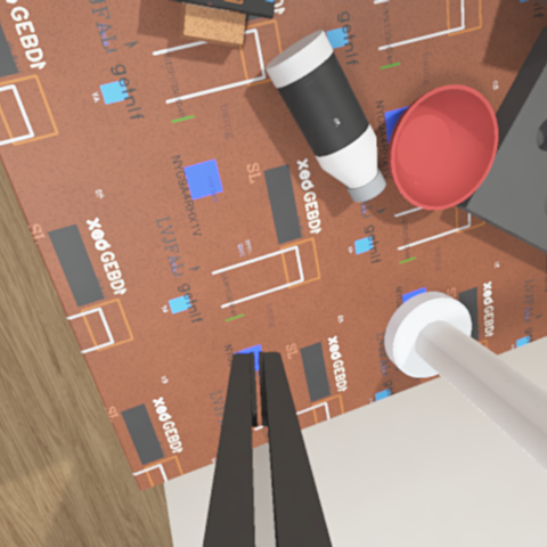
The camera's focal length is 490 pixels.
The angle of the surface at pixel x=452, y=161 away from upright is 51°.
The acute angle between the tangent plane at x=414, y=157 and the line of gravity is 90°.
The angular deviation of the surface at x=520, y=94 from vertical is 0°.
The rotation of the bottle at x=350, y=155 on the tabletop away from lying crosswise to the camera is 57°.
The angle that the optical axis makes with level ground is 62°.
